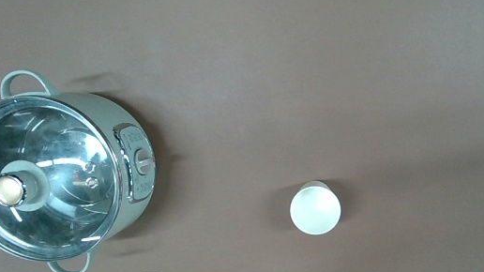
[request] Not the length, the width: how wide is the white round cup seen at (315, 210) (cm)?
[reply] 7.5 centimeters.
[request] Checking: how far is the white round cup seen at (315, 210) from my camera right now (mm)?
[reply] 549 millimeters.
